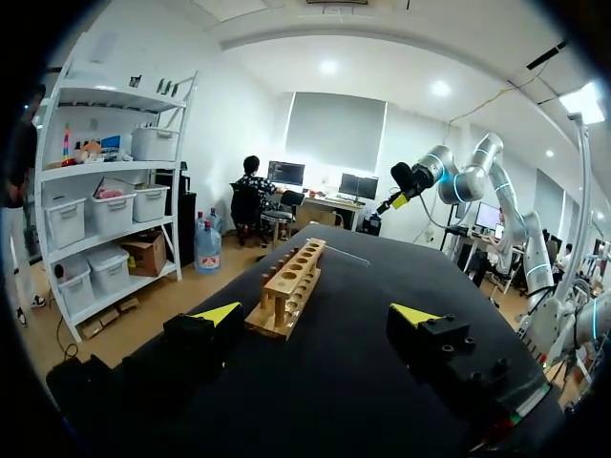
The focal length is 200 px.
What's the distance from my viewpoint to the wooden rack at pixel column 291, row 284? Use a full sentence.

From where the picture was taken, the wooden rack at pixel column 291, row 284 is about 256 millimeters away.

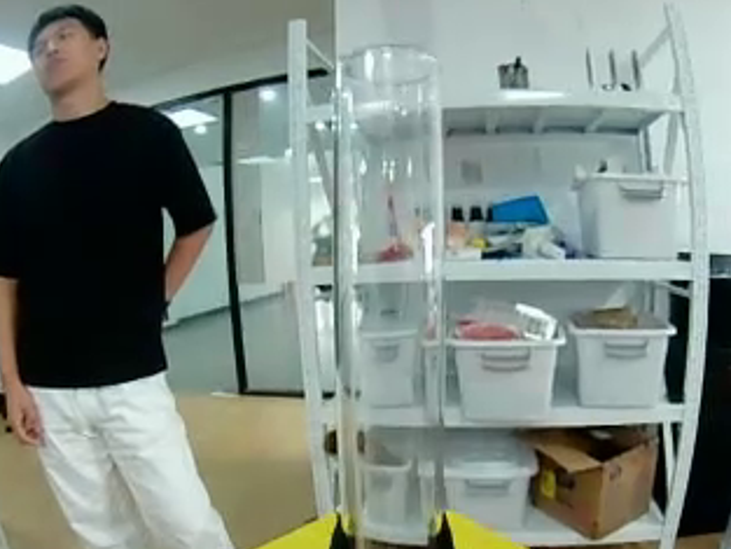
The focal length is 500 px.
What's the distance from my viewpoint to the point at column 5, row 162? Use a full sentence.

From where the picture was taken, the point at column 5, row 162 is about 932 millimeters away.

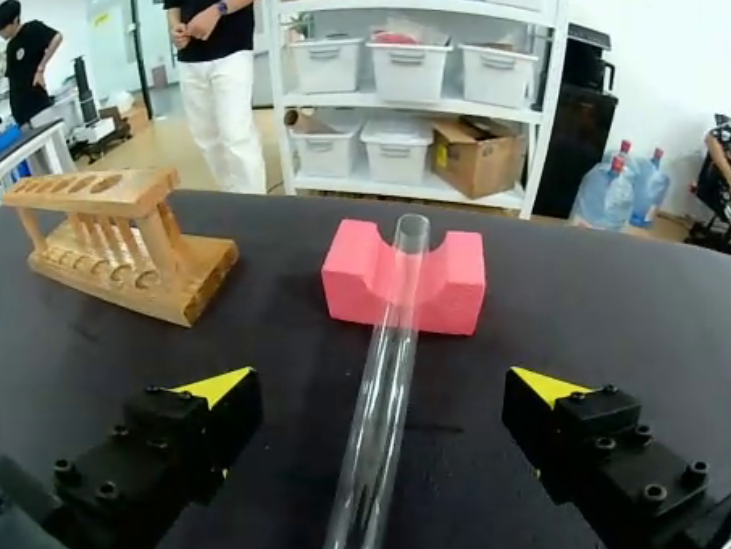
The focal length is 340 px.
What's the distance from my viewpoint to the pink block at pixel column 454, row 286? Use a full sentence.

From where the picture was taken, the pink block at pixel column 454, row 286 is about 157 millimeters away.

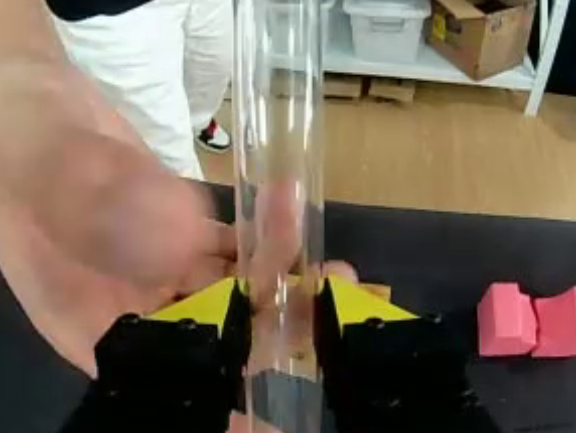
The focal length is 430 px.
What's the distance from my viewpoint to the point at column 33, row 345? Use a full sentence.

From where the picture was taken, the point at column 33, row 345 is about 295 millimeters away.

